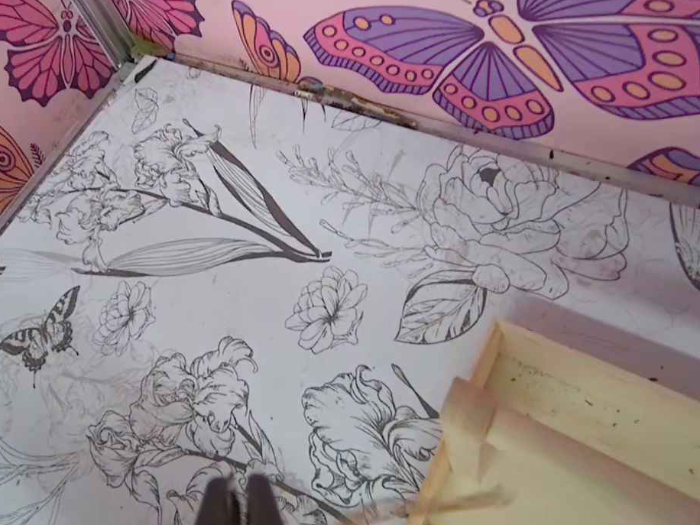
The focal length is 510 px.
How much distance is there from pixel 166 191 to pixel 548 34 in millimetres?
331

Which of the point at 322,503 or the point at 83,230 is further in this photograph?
the point at 83,230

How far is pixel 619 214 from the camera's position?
0.40 m

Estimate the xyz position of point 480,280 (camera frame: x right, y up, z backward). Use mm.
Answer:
(85, -9, -390)

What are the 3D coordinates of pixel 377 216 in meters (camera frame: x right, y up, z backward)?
(0.018, 0.035, -0.425)

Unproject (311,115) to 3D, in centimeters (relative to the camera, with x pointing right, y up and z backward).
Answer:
(-3.9, 13.1, -48.4)

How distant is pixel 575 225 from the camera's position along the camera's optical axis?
39.7 centimetres

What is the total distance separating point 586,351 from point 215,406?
0.800ft

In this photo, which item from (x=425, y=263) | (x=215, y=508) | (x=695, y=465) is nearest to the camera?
(x=215, y=508)

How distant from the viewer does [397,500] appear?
33.7 cm

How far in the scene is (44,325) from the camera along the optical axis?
1.408 feet

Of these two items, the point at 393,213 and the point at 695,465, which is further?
the point at 393,213

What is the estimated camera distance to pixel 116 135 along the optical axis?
1.701ft

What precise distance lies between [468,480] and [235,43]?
43.3 cm

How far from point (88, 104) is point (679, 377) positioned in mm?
641

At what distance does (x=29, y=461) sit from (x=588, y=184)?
1.518 ft

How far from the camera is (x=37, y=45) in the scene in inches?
20.65

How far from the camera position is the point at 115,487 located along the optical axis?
0.36 metres

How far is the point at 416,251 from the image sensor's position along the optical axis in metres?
0.41

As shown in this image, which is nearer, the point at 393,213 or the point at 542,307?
the point at 542,307

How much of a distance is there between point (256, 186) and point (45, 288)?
221 millimetres

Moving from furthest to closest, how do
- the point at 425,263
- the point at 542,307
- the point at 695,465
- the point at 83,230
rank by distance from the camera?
the point at 83,230 > the point at 425,263 > the point at 542,307 > the point at 695,465

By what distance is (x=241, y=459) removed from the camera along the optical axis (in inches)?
14.11
